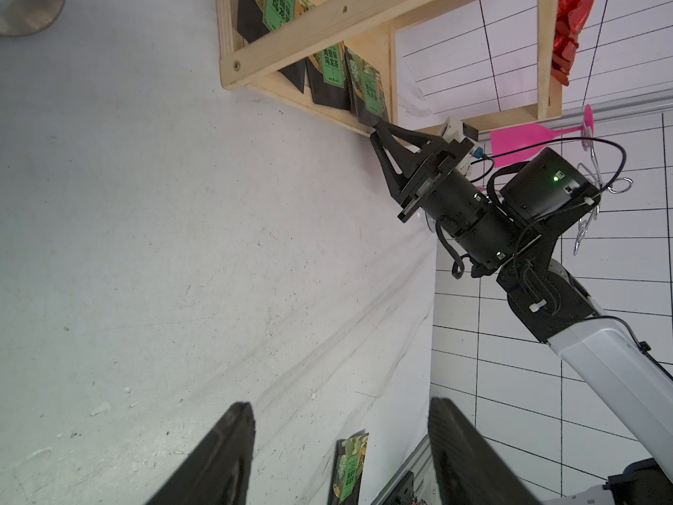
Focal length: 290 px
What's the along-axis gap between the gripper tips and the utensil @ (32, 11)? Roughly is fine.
11 centimeters
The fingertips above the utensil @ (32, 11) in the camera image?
no
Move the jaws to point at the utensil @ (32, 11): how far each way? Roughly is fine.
left by 14 centimeters, up by 12 centimeters
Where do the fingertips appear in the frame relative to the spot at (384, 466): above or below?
above
